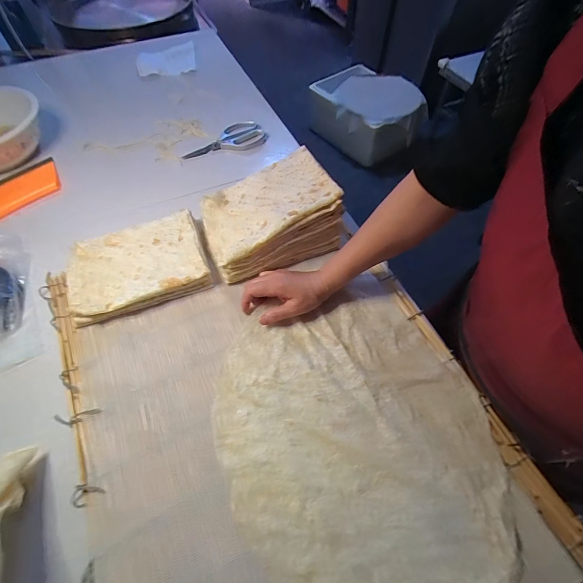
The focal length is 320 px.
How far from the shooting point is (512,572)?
1.170ft

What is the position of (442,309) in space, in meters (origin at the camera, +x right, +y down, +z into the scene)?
(0.252, 0.030, 0.535)

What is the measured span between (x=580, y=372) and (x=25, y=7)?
5.766 ft

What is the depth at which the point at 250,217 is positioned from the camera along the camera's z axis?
559mm

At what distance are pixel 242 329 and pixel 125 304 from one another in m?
0.190

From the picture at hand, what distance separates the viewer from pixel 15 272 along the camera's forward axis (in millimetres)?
571

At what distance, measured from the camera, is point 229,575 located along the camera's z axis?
0.355m

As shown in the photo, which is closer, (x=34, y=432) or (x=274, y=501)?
(x=274, y=501)

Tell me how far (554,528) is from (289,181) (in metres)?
0.601

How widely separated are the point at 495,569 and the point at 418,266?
0.407 m

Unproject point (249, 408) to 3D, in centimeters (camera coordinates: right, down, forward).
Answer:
(-5.9, 16.4, 45.0)

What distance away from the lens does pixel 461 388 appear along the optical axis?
0.462 metres

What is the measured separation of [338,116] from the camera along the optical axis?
2302 mm

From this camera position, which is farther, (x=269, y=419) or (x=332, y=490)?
(x=269, y=419)

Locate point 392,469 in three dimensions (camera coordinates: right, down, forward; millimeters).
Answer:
(128, 227, 409)

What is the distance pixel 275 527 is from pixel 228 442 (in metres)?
0.113

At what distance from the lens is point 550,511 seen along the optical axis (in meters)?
0.393

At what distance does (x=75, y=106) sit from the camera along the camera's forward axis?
3.102 feet

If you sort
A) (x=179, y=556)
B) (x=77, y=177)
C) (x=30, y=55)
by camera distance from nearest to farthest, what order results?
1. (x=179, y=556)
2. (x=77, y=177)
3. (x=30, y=55)

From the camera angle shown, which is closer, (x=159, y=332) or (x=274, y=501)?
(x=274, y=501)

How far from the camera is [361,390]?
45.6 centimetres

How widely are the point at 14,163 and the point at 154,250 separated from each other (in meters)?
0.440

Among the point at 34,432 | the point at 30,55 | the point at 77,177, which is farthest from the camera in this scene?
the point at 30,55
